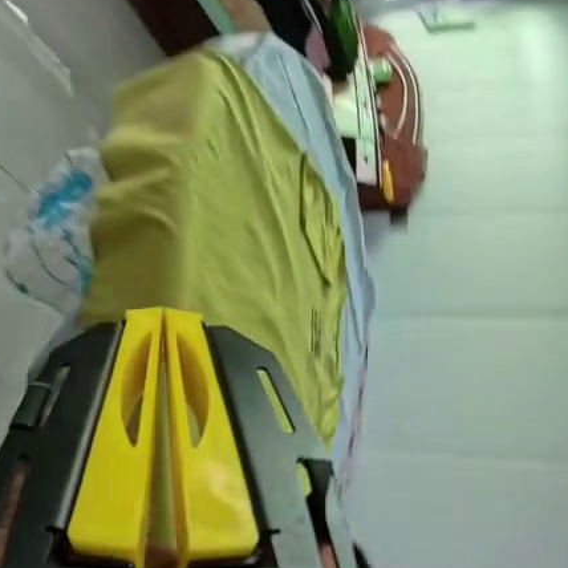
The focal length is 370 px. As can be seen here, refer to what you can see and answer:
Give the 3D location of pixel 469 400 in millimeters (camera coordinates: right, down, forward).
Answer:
(1090, 611, 2015)

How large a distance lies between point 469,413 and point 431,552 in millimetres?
763

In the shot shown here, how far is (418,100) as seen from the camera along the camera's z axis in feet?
12.505

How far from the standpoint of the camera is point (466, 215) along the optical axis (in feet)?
9.876

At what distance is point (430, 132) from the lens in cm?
362.4

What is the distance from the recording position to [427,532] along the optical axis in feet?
5.595

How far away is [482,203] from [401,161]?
85.3cm

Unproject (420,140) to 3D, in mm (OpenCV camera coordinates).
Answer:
(1417, -1409, 3622)

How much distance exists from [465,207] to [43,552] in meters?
3.491

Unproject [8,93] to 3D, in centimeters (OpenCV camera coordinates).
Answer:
(-121.0, -96.3, 131.7)

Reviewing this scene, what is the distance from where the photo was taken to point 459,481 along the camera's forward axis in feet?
5.888

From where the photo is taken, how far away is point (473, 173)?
324.2cm

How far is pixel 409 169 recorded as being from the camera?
3.453m

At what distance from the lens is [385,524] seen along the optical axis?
5.904 feet

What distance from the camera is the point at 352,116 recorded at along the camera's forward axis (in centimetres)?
315.5

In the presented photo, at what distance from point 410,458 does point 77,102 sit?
2.668m

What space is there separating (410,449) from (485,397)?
512mm
